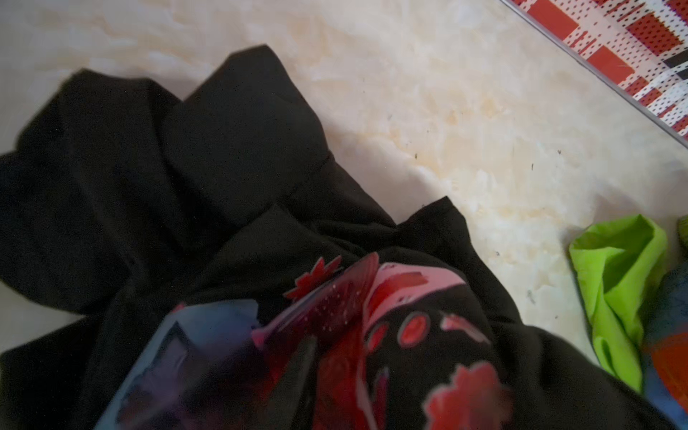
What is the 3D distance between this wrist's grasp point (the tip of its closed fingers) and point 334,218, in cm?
6.2

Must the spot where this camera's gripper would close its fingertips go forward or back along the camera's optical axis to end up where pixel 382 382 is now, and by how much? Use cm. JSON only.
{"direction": "back", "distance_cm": 2.7}

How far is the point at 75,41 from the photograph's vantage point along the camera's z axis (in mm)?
133

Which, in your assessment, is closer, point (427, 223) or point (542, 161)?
point (427, 223)

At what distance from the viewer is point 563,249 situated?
22.4 cm

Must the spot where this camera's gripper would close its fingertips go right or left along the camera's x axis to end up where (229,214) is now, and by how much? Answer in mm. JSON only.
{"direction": "left", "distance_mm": 53}

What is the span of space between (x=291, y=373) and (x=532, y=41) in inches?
14.65

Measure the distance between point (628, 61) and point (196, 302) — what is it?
556mm

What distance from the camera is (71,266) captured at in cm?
9.7

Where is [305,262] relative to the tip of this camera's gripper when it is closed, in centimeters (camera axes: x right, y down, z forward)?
(-2.0, -2.9, 2.0)

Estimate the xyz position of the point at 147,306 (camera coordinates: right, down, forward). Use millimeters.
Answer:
(-82, 36, 98)

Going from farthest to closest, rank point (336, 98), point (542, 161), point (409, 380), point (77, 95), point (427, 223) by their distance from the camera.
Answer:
point (542, 161) > point (336, 98) > point (427, 223) > point (77, 95) > point (409, 380)

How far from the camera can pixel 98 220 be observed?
99 mm

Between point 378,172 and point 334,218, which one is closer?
point 334,218

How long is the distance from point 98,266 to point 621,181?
0.45 metres

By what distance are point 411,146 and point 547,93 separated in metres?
0.19

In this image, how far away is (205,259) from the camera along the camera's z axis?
4.29 inches

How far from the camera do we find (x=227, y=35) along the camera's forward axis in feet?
0.53

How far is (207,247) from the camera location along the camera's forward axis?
112mm

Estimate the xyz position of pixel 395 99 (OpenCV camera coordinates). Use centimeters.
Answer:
(3.8, -8.5, 19.5)

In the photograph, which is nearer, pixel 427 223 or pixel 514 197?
pixel 427 223

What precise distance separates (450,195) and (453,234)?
4.9 cm

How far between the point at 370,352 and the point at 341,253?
5.0 cm

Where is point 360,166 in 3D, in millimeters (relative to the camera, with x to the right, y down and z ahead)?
(8, -31, 174)

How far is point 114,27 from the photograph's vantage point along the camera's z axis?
0.462 feet

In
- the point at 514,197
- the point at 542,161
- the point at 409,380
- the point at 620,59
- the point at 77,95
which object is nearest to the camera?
the point at 409,380

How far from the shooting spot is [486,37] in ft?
0.81
